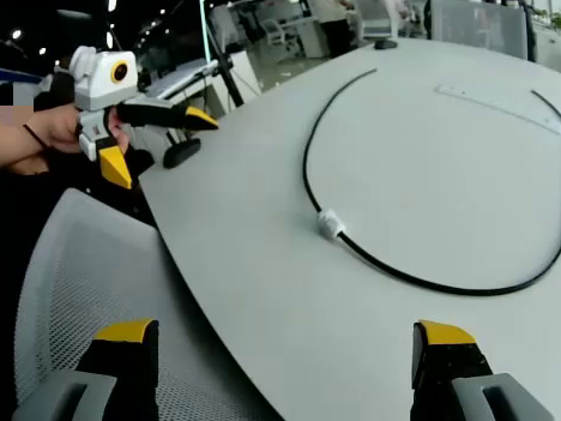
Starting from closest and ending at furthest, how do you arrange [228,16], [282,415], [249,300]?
[282,415]
[249,300]
[228,16]

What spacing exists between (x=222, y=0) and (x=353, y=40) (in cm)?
321.4

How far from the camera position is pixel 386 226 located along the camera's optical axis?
24.9cm

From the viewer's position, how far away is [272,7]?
4.186 m

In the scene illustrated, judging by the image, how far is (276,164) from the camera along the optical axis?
39.6 centimetres

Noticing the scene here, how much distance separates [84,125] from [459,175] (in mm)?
443

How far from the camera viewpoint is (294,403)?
0.510 ft

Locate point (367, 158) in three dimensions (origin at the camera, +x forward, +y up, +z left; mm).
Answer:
(336, 72, -122)

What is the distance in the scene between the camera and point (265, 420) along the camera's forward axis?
0.533ft

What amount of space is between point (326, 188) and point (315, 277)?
0.126 metres

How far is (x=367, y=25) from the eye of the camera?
7.707 feet

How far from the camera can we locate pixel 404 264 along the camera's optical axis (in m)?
0.212

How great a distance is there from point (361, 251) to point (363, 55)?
81.3 cm

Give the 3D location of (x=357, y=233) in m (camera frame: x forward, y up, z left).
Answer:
(0.256, -0.024, -0.081)

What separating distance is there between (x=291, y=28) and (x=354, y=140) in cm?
466.3

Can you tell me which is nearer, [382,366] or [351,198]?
[382,366]

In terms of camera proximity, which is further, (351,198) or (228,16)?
(228,16)

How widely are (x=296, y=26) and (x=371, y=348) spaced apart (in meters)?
4.680

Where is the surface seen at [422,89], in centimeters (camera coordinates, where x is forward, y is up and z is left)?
(44.7, 26.2, -31.3)

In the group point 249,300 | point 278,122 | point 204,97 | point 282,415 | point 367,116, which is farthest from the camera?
point 204,97

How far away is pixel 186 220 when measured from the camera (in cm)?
36.7

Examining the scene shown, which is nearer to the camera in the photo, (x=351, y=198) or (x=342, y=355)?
(x=342, y=355)

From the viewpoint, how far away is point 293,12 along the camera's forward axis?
13.821 ft
